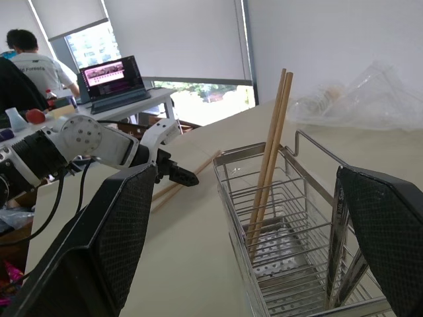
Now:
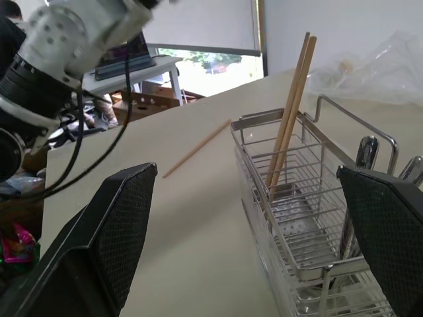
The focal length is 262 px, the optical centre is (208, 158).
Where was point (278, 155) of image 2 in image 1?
[262, 190]
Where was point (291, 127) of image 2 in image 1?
[273, 160]
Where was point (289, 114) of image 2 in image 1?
[271, 148]
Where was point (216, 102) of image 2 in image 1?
[208, 132]
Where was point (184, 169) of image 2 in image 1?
[174, 203]
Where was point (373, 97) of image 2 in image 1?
[360, 124]
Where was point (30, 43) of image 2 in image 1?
moved
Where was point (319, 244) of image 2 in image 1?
[310, 281]
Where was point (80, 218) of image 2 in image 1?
on the gripper
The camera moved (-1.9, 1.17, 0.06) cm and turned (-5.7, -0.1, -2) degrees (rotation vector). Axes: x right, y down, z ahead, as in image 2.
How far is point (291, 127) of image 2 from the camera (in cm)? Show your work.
Same point in image 1: (273, 160)
Lens distortion: small
Corrected for the turn = (273, 160) rotated by (5.7, 0.1, 2) degrees = (274, 136)
Shift in x = 274 - 291 = -17 px
Pixels from centre = 274 - 208 = 66 px
Depth = (focal length * move right - pixels from centre * move ahead) / shift = (262 * (-1.9) - 66 * 0.06) / (-17) = (-497.8 - 3.96) / (-17) = -501.76 / (-17) = 29.5 cm
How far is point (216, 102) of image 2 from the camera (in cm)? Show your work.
Same point in image 1: (208, 132)
Lens distortion: small
Corrected for the turn = (208, 132) rotated by (5.7, 0.1, 2) degrees = (210, 105)
Shift in x = 210 - 216 = -6 px, too small to triangulate
Estimated depth ~ 74.6 cm
